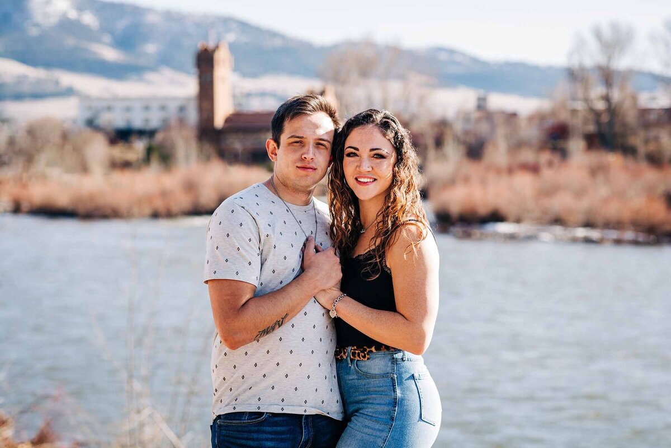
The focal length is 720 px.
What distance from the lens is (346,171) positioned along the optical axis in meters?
2.45

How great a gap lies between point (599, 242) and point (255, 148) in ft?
95.7

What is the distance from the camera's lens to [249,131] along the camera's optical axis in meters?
49.7

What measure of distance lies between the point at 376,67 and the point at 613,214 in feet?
70.0

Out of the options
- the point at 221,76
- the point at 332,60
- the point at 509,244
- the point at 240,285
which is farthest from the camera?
the point at 221,76

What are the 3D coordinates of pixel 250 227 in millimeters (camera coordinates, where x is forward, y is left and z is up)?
(2193, 258, -11)

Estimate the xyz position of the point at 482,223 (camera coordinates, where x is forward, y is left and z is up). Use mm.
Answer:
(26125, -5323, 10)

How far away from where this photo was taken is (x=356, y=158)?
2.41m

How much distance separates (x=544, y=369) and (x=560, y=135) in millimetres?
40714

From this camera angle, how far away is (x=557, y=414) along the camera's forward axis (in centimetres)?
948

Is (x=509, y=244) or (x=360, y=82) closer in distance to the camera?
(x=509, y=244)

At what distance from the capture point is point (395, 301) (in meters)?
2.36

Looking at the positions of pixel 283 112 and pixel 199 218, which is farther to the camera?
pixel 199 218

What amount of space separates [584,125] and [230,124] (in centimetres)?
2397

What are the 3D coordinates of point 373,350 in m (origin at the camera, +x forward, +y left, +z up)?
(2.34, -0.12, -0.41)

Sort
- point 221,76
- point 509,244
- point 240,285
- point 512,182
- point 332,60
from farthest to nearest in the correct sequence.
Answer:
point 221,76 → point 332,60 → point 512,182 → point 509,244 → point 240,285

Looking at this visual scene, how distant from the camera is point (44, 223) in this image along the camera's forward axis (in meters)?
27.6

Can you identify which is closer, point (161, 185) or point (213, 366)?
point (213, 366)

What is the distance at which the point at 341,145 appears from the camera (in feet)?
8.10

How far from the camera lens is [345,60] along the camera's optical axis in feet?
138

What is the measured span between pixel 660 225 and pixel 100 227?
64.2 ft

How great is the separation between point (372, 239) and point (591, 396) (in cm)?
878

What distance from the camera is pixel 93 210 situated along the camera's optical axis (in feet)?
97.0
